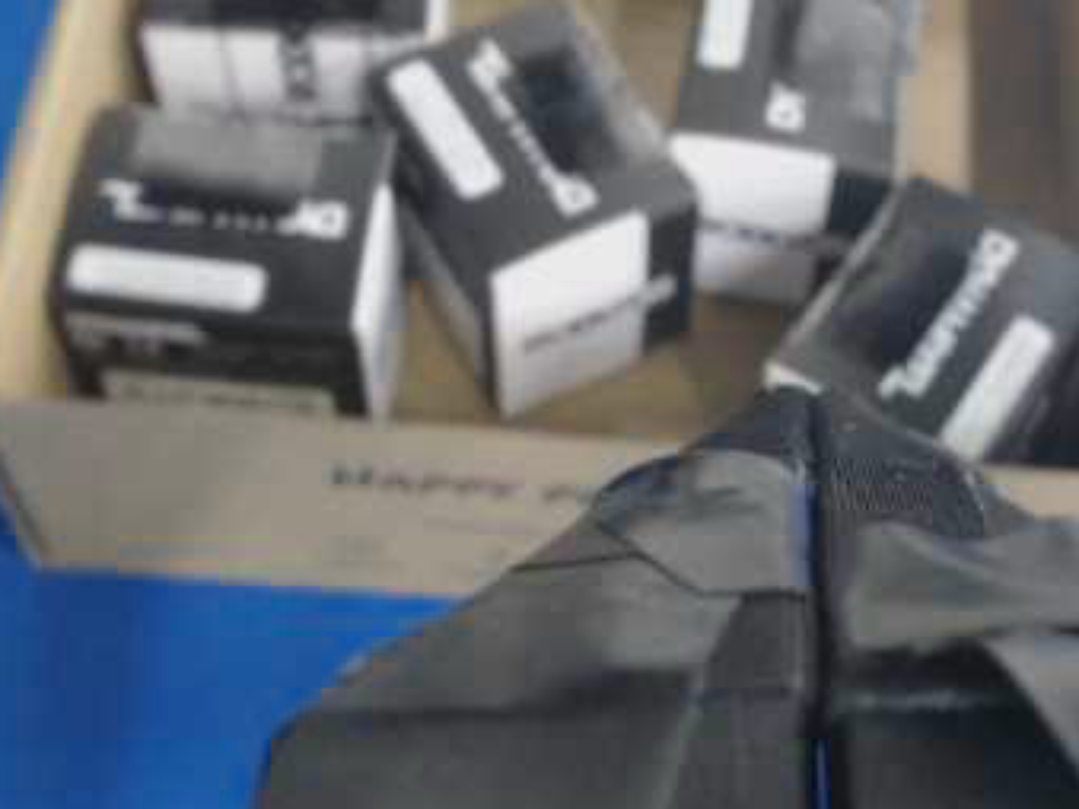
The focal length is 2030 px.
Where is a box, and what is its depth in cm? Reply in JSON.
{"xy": [552, 214], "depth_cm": 40.3}
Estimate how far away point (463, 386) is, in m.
0.44
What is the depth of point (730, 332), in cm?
45.8
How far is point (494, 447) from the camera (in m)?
0.36
